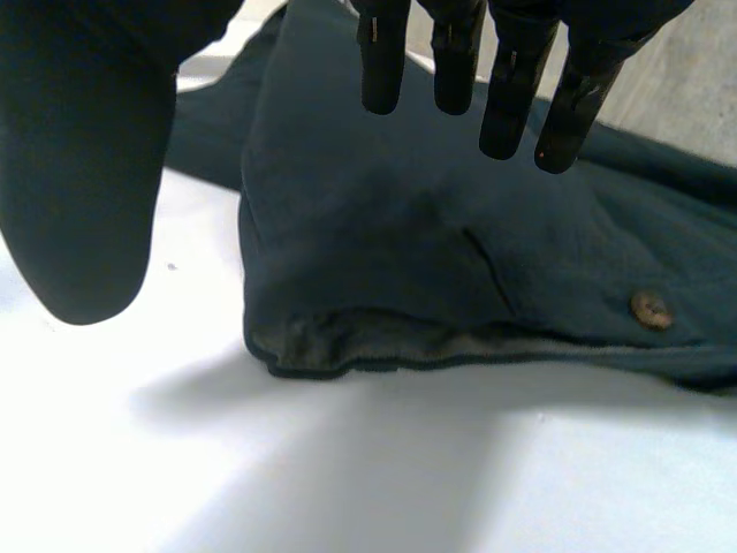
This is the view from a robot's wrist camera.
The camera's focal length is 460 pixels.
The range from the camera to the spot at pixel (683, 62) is 58.3 cm.
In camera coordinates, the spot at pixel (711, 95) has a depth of 57.6 cm.
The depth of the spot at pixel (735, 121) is 56.8 cm.
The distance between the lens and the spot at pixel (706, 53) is 56.6 cm.
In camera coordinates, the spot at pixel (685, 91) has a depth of 59.2 cm.
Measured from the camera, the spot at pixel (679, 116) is 60.3 cm away.
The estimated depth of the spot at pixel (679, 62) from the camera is 58.6 cm.
